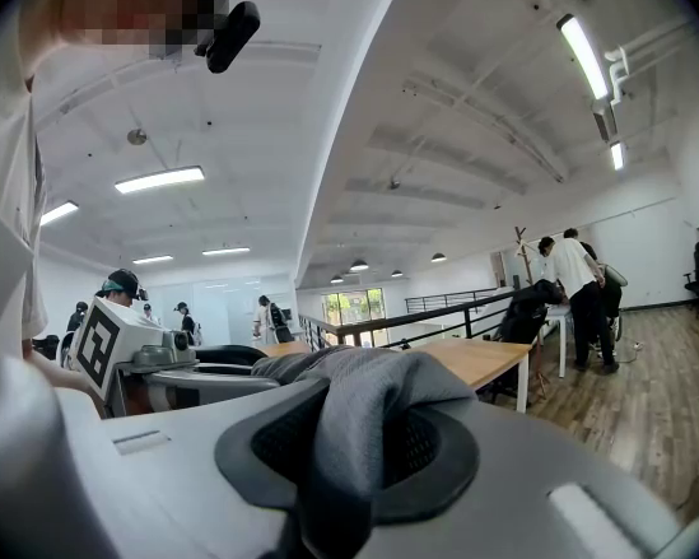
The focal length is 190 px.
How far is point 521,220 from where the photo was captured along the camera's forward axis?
14.198 feet

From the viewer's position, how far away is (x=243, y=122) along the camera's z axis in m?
1.98

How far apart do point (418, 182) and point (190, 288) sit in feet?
22.80

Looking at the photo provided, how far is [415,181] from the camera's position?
4.09 meters

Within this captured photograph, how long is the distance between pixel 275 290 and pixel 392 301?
4020 millimetres

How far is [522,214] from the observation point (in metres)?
4.28

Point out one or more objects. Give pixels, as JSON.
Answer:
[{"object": "fabric", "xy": [357, 431]}]

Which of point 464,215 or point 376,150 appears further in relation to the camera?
point 464,215

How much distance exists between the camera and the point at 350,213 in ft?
16.69

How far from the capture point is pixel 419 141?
2.78 meters

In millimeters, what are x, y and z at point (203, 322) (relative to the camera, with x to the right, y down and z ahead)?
(-4389, 1281, 4898)

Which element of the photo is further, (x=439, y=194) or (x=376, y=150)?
(x=439, y=194)

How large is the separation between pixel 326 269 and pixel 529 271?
5.70 metres

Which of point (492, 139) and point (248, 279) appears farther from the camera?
point (248, 279)

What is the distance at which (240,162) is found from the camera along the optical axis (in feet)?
8.84

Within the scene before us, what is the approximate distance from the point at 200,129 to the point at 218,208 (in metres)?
2.25

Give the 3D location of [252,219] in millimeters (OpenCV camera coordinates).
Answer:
(-2549, -1588, 4676)

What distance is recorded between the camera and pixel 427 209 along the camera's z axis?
5379mm
